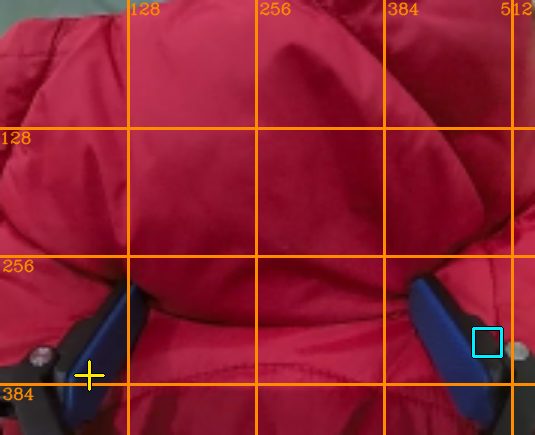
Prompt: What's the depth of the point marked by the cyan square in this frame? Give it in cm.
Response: 6.7 cm.

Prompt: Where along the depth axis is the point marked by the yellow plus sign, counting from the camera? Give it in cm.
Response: 7.0 cm.

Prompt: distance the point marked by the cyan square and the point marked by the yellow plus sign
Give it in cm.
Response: 9.6 cm.

